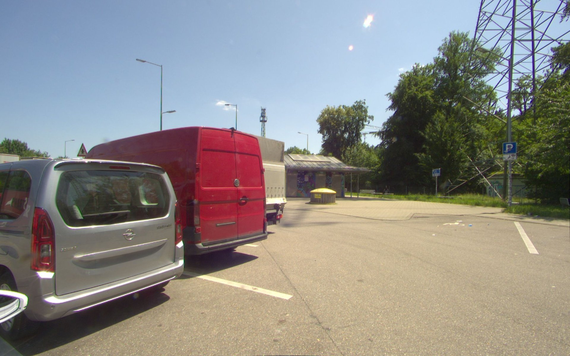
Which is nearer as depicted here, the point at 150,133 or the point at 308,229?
the point at 150,133

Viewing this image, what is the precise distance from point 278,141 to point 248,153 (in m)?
3.67

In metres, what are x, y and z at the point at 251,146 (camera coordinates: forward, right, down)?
(5.96, -0.70, -0.73)

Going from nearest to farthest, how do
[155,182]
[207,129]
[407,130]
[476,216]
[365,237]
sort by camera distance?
[155,182], [207,129], [365,237], [476,216], [407,130]

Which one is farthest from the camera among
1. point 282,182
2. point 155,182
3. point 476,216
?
point 476,216

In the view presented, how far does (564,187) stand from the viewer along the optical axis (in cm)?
2435

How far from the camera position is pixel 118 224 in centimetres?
321

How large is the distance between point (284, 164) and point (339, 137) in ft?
182

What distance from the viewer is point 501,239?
8.15 meters

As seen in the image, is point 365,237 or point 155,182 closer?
point 155,182

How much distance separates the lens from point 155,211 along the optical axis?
3.61m

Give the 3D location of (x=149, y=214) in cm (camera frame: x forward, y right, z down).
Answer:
(359, -167, 37)

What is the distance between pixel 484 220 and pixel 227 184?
12228 millimetres

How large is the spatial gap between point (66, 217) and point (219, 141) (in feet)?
9.27

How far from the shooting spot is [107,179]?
323 centimetres

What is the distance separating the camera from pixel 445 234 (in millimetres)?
9089

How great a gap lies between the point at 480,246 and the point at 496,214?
9.85 meters

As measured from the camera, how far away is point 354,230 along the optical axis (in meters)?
9.89

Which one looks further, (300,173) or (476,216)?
(300,173)

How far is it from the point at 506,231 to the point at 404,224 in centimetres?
320

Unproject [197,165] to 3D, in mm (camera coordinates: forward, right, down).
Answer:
(4891, -1468, -290)

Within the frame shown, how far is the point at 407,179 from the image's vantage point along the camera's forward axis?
50.9m

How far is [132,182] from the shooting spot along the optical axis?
163 inches
